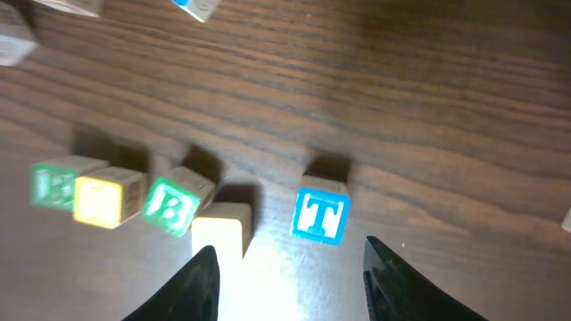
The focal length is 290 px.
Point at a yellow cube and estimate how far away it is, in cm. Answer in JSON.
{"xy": [111, 187], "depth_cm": 17.8}
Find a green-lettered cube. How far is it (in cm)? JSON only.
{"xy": [56, 172], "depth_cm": 18.2}
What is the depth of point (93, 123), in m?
0.205
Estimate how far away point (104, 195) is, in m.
0.180
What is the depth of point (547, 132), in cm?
17.2
